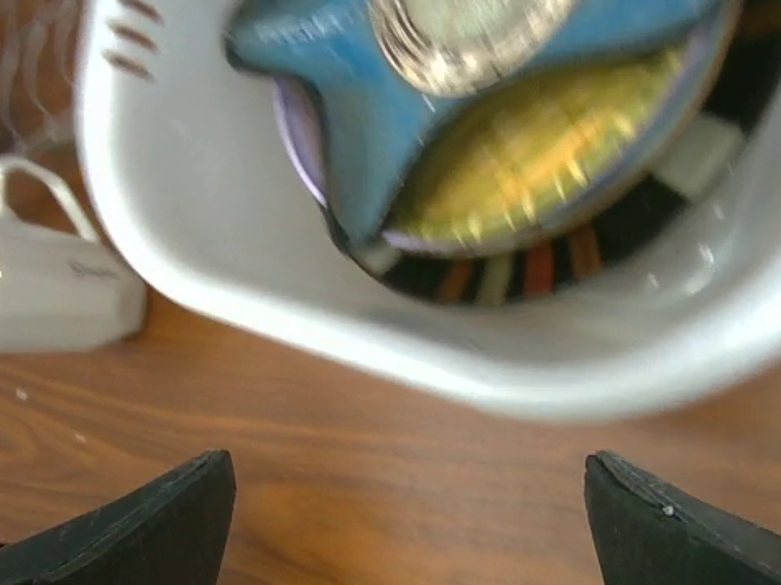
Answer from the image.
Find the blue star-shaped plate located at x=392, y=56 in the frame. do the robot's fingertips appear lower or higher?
lower
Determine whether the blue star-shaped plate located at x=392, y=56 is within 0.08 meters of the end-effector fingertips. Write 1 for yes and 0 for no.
0
